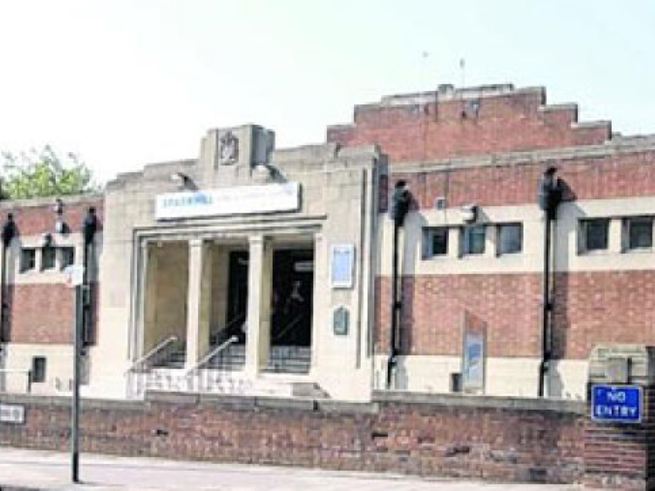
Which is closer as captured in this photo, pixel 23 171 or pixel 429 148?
pixel 429 148

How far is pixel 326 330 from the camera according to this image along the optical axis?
3372 centimetres

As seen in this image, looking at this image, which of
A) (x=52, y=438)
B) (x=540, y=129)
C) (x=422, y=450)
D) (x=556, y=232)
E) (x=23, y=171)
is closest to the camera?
(x=422, y=450)

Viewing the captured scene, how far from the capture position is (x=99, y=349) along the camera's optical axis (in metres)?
40.1

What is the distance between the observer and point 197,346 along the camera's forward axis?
3753cm

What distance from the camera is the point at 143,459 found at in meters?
21.8

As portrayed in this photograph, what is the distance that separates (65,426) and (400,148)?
1892 cm

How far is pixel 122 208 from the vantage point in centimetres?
4023

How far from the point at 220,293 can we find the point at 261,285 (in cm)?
514

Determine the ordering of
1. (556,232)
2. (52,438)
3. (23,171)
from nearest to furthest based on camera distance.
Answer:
(52,438)
(556,232)
(23,171)

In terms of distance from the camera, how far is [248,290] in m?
36.8

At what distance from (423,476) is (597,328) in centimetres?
1116

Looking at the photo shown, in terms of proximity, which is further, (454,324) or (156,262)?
(156,262)

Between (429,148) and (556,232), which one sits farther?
(429,148)

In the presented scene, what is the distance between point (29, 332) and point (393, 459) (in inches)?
1075

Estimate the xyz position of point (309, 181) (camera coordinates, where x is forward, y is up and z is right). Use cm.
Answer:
(3491, 190, -52)

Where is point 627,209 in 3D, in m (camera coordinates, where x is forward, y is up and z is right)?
(27.72, 0.86, 7.14)

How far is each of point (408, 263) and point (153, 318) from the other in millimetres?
11062

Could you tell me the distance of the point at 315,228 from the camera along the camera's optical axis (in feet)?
114

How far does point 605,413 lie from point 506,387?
44.8 feet

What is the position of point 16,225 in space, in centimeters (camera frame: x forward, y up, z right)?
(4455, 72, -1154)

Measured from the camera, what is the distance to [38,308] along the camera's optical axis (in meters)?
43.1

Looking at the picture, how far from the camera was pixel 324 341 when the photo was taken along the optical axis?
33.7 meters
